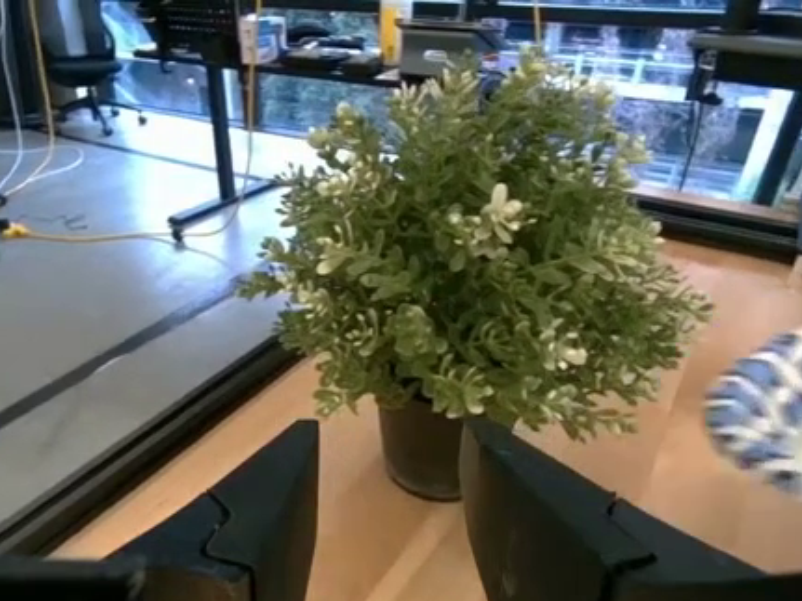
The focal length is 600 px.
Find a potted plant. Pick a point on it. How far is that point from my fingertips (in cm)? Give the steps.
Where the fingertips would meet: pixel (394, 445), depth ≈ 11.0 cm
Potted plant: pixel (473, 280), depth ≈ 23.1 cm
Ahead = object depth - fingertip depth = 23.1 - 11.0 = 12.1 cm
Right of the fingertips ≈ 4.2 cm
Down from the fingertips ≈ -4.2 cm
Total distance = √(ahead² + right² + down²) = √(12.1² + 4.2² + (-4.2)²) = 13.5 cm
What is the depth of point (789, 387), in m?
0.27
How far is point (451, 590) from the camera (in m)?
0.28
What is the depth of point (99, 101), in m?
4.03
